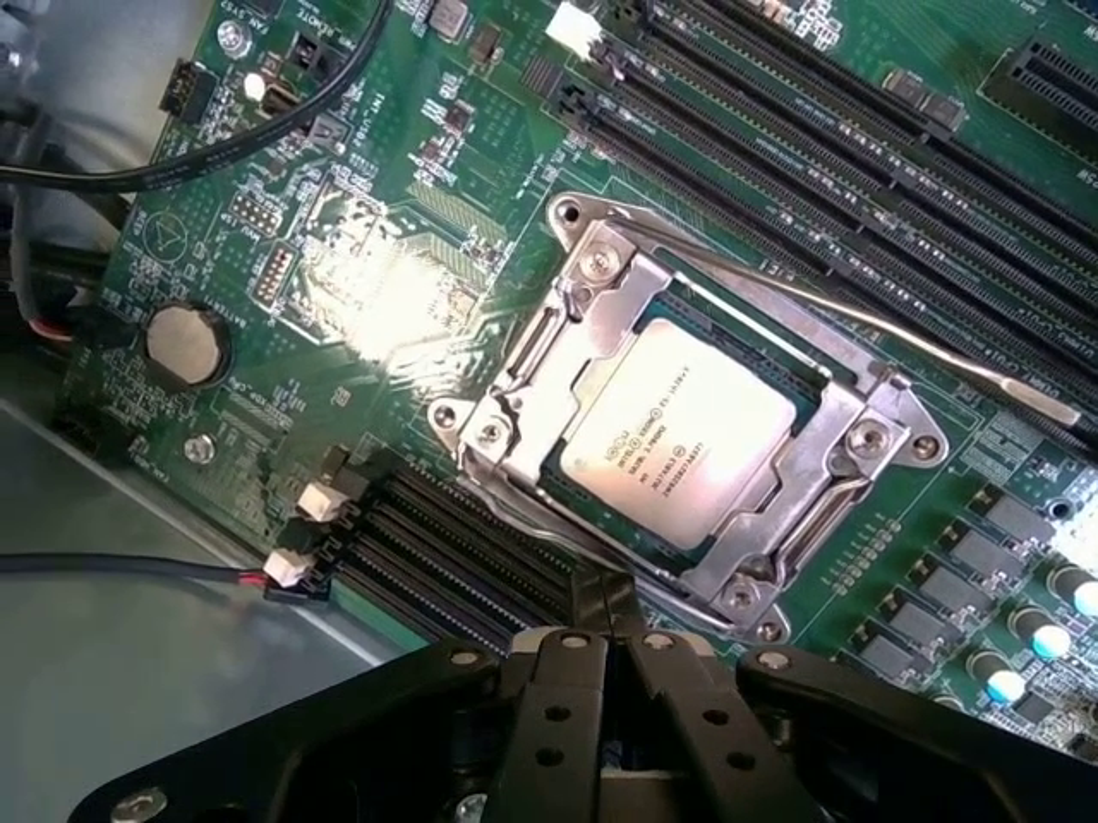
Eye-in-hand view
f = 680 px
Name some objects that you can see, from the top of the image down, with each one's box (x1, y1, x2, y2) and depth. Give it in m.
- black cable: [0, 0, 395, 194], 0.132 m
- green motherboard: [58, 0, 1098, 748], 0.160 m
- black memory slot: [676, 0, 1098, 269], 0.134 m
- metal screw: [216, 21, 252, 60], 0.153 m
- black memory slot: [642, 21, 1098, 314], 0.135 m
- black memory slot: [612, 63, 1098, 386], 0.138 m
- metal screw: [846, 420, 890, 460], 0.144 m
- metal screw: [184, 434, 216, 465], 0.179 m
- metal screw: [913, 436, 940, 461], 0.147 m
- black cable: [0, 552, 262, 583], 0.143 m
- cylindrical capacitor: [1048, 564, 1098, 617], 0.142 m
- cylindrical capacitor: [1009, 607, 1071, 660], 0.143 m
- cylindrical capacitor: [968, 650, 1026, 705], 0.147 m
- metal screw: [757, 652, 791, 670], 0.106 m

